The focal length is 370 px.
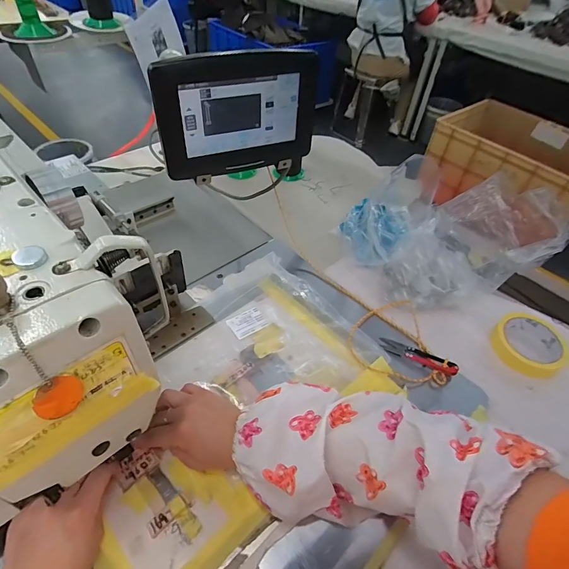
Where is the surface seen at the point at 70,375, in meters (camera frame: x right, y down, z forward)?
(-0.121, 0.051, 0.209)

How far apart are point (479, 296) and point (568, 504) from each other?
16.04 inches

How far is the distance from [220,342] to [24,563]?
27.8cm

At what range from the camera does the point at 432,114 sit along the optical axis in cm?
246.7

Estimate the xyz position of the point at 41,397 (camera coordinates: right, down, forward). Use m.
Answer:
(-0.130, 0.061, 0.199)

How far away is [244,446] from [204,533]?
0.096 metres

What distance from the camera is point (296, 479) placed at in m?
0.315

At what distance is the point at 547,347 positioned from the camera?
543mm

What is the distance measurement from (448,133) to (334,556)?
7.031 ft

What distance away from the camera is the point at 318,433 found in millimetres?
339

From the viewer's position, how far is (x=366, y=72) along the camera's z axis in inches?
98.12

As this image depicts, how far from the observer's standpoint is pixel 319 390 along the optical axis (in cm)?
38.8

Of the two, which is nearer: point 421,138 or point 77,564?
point 77,564

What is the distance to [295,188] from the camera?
791 millimetres

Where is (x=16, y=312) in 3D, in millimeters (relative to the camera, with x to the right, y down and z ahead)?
(-144, 15, 199)

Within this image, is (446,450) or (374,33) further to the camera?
(374,33)

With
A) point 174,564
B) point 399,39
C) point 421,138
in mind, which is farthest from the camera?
point 421,138

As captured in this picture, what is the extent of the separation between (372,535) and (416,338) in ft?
0.835

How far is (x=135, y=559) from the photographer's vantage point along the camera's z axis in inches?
13.06

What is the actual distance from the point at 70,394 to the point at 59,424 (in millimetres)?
28

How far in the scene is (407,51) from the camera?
2.269m

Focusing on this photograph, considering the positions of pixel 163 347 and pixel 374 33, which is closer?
pixel 163 347

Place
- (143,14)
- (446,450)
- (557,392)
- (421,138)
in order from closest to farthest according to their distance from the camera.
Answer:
(446,450) < (557,392) < (143,14) < (421,138)
